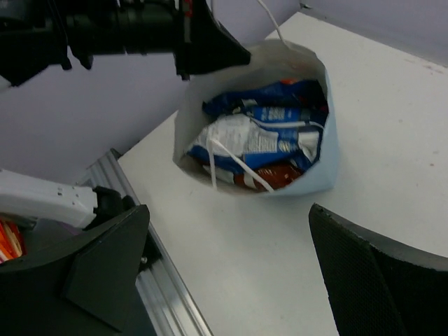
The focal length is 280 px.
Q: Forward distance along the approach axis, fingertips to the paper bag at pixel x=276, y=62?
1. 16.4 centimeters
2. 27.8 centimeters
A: 2. 27.8 centimeters
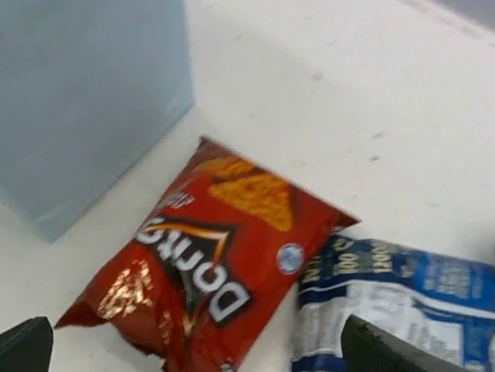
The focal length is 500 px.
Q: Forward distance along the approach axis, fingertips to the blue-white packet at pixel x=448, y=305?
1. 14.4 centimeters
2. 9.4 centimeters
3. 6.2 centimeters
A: 1. 14.4 centimeters
